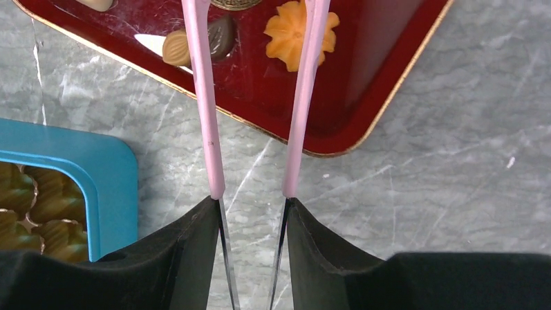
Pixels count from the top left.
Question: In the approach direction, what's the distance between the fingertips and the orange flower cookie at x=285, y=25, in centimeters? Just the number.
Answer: 9.8

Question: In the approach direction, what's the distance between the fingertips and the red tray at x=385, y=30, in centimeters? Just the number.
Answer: 10.2

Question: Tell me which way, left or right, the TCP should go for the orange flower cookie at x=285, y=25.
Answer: right

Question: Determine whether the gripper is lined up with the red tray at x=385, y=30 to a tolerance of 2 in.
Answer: No.

